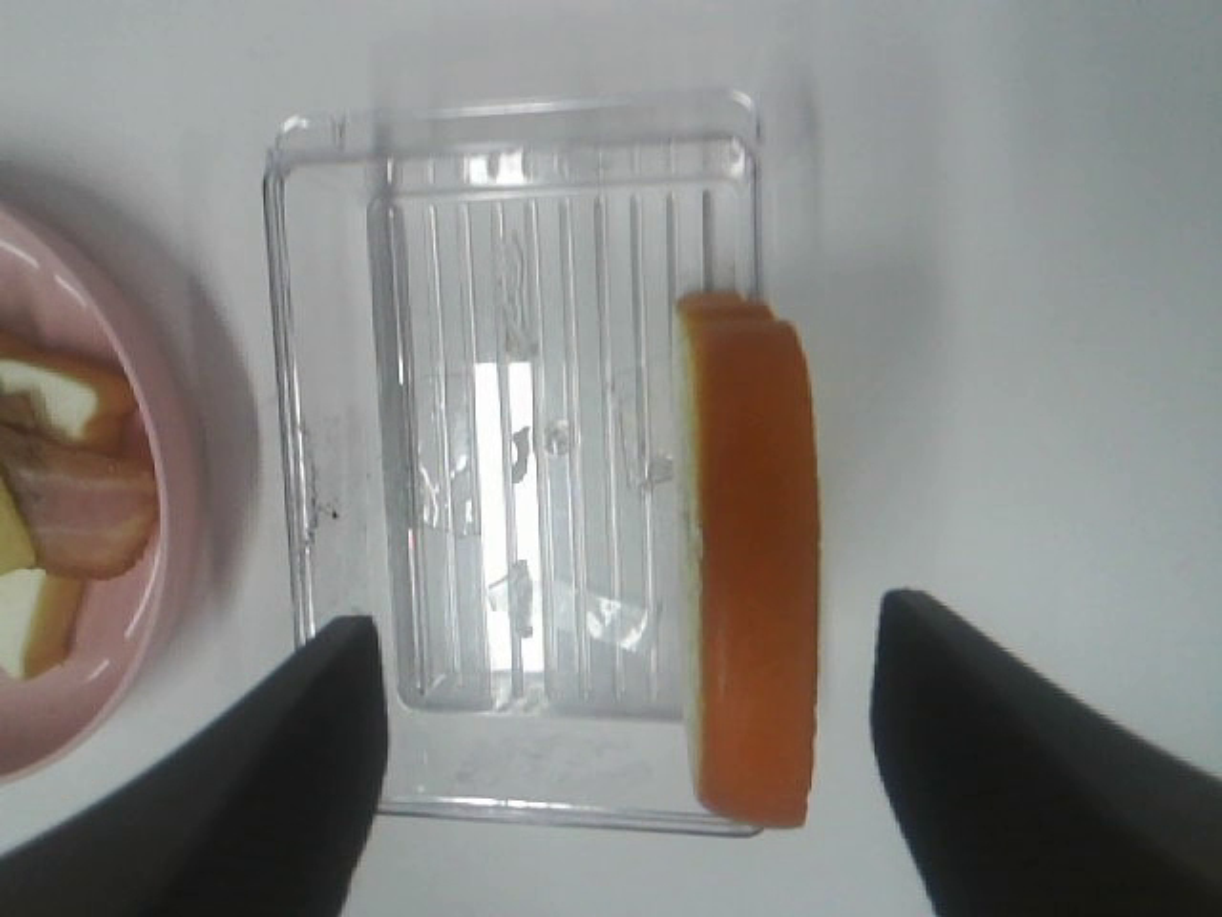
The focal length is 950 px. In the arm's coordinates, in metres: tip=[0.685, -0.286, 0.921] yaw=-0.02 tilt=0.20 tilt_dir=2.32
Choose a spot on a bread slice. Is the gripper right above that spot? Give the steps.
Bread slice: at (745, 383)
Going straight down, the gripper lands at: (680, 399)
Gap right in the image ≈ 0.016 m
Gap up in the image ≈ 0.029 m
Image right, in the arm's axes = (cos(yaw), sin(yaw)) = (cos(-0.02), sin(-0.02)) = (1.000, -0.020)
Image up, in the arm's axes = (-sin(yaw), cos(yaw)) = (0.020, 1.000)
Move = gap right × image right + gap up × image up = 0.016 × (1.000, -0.020) + 0.029 × (0.020, 1.000) = (0.017, 0.029) m
New position = tip + move = (0.685, -0.286) + (0.017, 0.029) = (0.702, -0.257) m
Length of the move = √(0.017² + 0.029²) = 0.034 m
Lined up (within 0.02 m)? 0.034 ≥ 0.02, so no
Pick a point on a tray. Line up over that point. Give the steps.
Tray: at (482, 266)
Going straight down, the gripper lands at: (680, 399)
Gap right in the image ≈ -0.065 m
Gap up in the image ≈ 0.039 m
Image right, in the arm's axes = (cos(yaw), sin(yaw)) = (cos(-0.02), sin(-0.02)) = (1.000, -0.020)
Image up, in the arm's axes = (-sin(yaw), cos(yaw)) = (0.020, 1.000)
Move = gap right × image right + gap up × image up = -0.065 × (1.000, -0.020) + 0.039 × (0.020, 1.000) = (-0.064, 0.040) m
New position = tip + move = (0.685, -0.286) + (-0.064, 0.040) = (0.621, -0.246) m
Length of the move = √((-0.064)² + 0.040²) = 0.075 m
Lined up already (within 0.02 m)? 0.075 ≥ 0.02, so no
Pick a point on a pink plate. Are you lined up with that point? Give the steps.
Pink plate: at (111, 625)
Going straight down, the gripper lands at: (680, 399)
Gap right in the image ≈ -0.191 m
Gap up in the image ≈ -0.085 m
Image right, in the arm's axes = (cos(yaw), sin(yaw)) = (cos(-0.02), sin(-0.02)) = (1.000, -0.020)
Image up, in the arm's axes = (-sin(yaw), cos(yaw)) = (0.020, 1.000)
Move = gap right × image right + gap up × image up = -0.191 × (1.000, -0.020) + (-0.085) × (0.020, 1.000) = (-0.193, -0.081) m
New position = tip + move = (0.685, -0.286) + (-0.193, -0.081) = (0.492, -0.367) m
Length of the move = √((-0.193)² + (-0.081)²) = 0.209 m
Lined up (within 0.02 m)? 0.209 ≥ 0.02, so no
